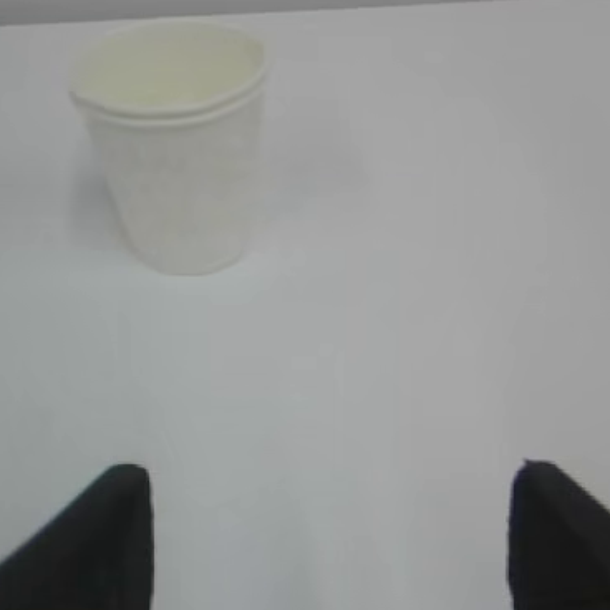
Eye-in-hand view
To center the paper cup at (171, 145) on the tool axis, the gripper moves 6 cm left and 3 cm up.
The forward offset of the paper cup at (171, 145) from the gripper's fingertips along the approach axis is 19 cm.
